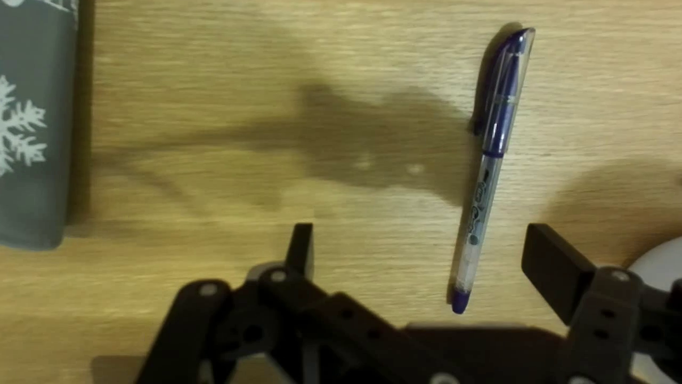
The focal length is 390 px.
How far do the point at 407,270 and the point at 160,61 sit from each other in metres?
0.153

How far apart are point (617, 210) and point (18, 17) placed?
0.917 feet

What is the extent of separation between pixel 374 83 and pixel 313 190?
57mm

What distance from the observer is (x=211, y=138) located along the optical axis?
0.176 meters

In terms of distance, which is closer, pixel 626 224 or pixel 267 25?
pixel 267 25

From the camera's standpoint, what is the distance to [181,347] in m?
0.086

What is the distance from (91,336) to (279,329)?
6.18 inches

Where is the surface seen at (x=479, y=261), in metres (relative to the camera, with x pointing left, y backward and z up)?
(-0.073, -0.210, -0.037)

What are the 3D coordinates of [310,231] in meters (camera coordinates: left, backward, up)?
(0.012, -0.146, -0.014)

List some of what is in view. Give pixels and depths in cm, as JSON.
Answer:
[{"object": "blue pen", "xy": [500, 128], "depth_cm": 17.2}]

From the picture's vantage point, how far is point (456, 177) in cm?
19.0

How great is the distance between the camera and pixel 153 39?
0.523 feet

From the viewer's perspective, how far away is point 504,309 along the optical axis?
0.223m

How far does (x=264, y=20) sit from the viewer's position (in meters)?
0.159

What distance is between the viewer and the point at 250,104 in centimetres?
17.1

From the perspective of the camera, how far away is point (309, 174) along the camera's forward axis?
18.5 cm

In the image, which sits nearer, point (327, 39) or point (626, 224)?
point (327, 39)

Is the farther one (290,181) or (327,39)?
(290,181)
